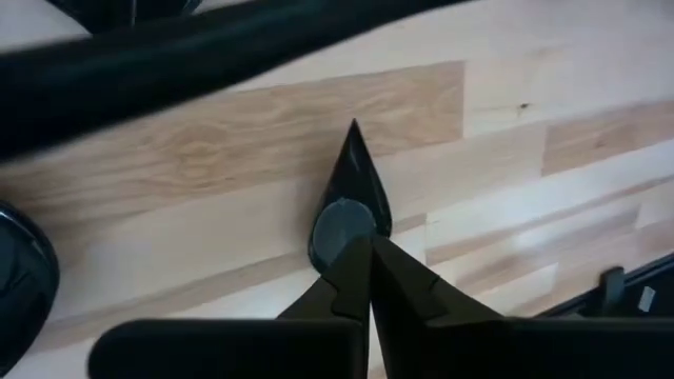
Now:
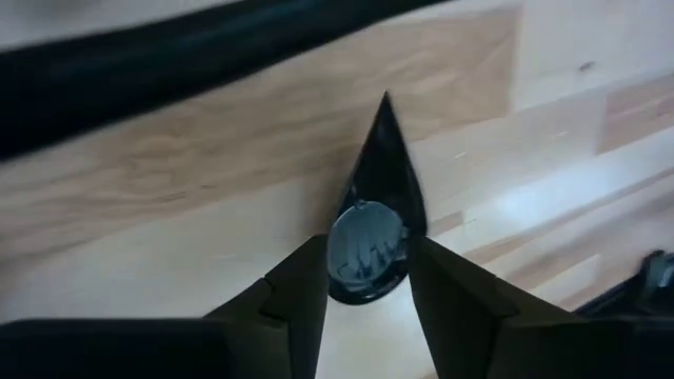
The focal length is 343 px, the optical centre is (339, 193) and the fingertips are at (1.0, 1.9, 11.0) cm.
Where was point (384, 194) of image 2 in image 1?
[356, 195]
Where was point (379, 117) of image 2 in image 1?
[349, 137]
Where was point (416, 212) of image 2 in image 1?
[381, 212]
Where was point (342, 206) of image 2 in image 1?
[325, 201]
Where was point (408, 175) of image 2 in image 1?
[373, 182]
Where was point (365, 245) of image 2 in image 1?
[344, 233]
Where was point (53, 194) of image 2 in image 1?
[131, 176]
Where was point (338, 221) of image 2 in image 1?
[324, 212]
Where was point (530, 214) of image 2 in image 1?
[487, 221]
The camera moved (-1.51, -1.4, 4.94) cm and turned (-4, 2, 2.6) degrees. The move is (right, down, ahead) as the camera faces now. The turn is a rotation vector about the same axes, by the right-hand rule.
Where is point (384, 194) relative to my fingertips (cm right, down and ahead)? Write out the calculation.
In image 1: (356, 195)
Lens distortion: small
Without the rotation = (356, 195) rotated by (4, -2, -2.6) degrees = (344, 171)
Shift in x = 344 - 384 = -40 px
Pixels from centre = 344 - 339 = 5 px
Depth = (focal length · move right - pixels from centre · move ahead) / shift = (343 · (-1.51) - 5 · 4.94) / (-40) = (-517.93 - 24.7) / (-40) = -542.63 / (-40) = 13.6 cm
Right of the camera = (x - centre x) · depth / focal length = (384 - 339) · 13.6 / 343 = 1.8 cm
Down from the camera = (y - centre y) · depth / focal length = (194 - 193) · 13.6 / 343 = 0.0 cm
From the fingertips = (right, down, depth) - fingertips = (1.8, 0.0, 13.6) - (1.0, 1.9, 11.0) = (0.8, -1.9, 2.6) cm
If I closed now, would that point be between the fingertips? no
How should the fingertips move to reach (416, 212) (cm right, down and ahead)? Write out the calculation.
In image 1: (381, 212)
Lens distortion: small
Without the rotation = (381, 212) rotated by (4, -2, -2.6) degrees = (369, 186)
Shift in x = 369 - 416 = -47 px
Pixels from centre = 369 - 339 = 30 px
Depth = (focal length · move right - pixels from centre · move ahead) / shift = (343 · (-1.51) - 30 · 4.94) / (-47) = (-517.93 - 148.2) / (-47) = -666.13 / (-47) = 14.2 cm
Right of the camera = (x - centre x) · depth / focal length = (416 - 339) · 14.2 / 343 = 3.2 cm
Down from the camera = (y - centre y) · depth / focal length = (212 - 193) · 14.2 / 343 = 0.8 cm
From the fingertips = (right, down, depth) - fingertips = (3.2, 0.8, 14.2) - (1.0, 1.9, 11.0) = (2.2, -1.1, 3.2) cm
If I closed now, would that point be between the fingertips? no
